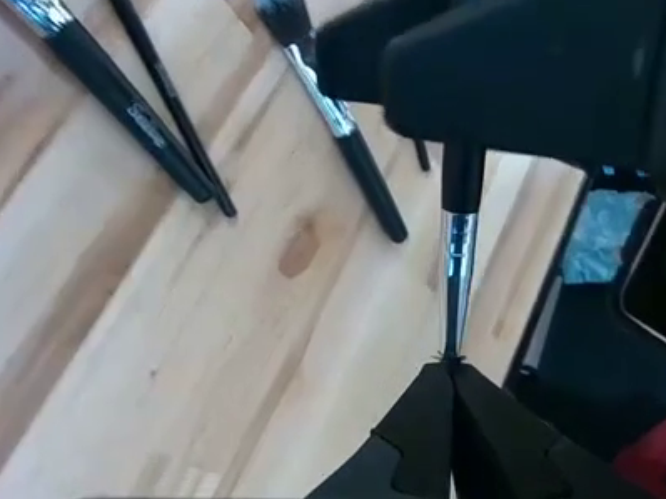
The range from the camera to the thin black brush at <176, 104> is 7.9 inches.
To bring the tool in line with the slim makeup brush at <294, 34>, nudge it left.
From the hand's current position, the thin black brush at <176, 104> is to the left.
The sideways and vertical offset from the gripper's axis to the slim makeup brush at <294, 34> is 2.3 inches left and 3.3 inches up.
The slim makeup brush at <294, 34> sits 9.1 inches from the camera.
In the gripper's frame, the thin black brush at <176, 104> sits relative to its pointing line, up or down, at 2.2 inches up.
